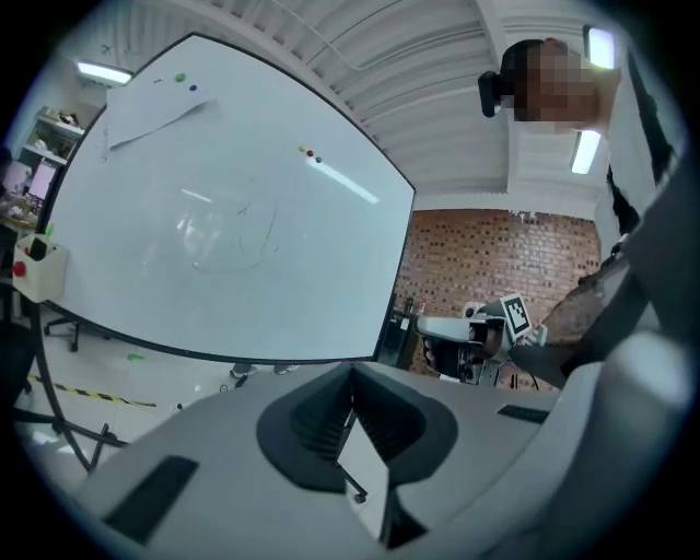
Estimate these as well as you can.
the spot at (399,153) range from camera: 1847 millimeters
the spot at (209,176) range from camera: 294 millimeters
the spot at (409,321) range from camera: 1629 millimeters
the spot at (347,203) range from camera: 574 millimeters
